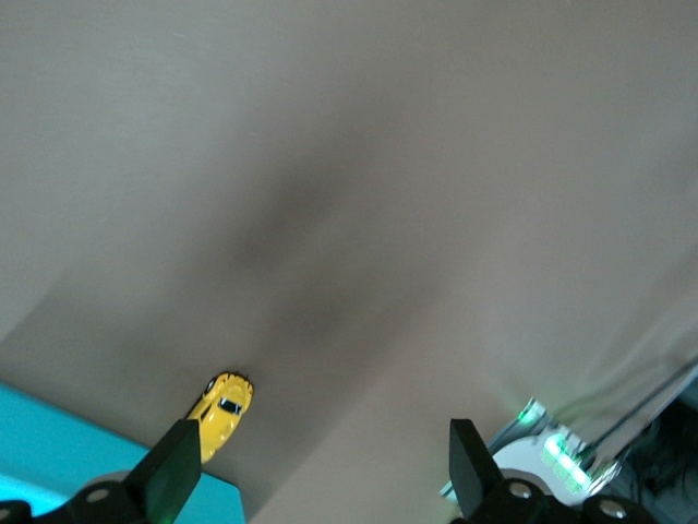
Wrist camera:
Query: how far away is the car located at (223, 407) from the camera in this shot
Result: 43 centimeters
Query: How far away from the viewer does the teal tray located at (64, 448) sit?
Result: 38 centimeters
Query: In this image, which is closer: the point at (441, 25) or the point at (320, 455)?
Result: the point at (441, 25)
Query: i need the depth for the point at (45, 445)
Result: 36 centimeters
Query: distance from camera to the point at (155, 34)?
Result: 33 centimeters
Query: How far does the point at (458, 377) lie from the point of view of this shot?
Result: 55 centimeters
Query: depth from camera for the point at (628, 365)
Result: 64 centimeters
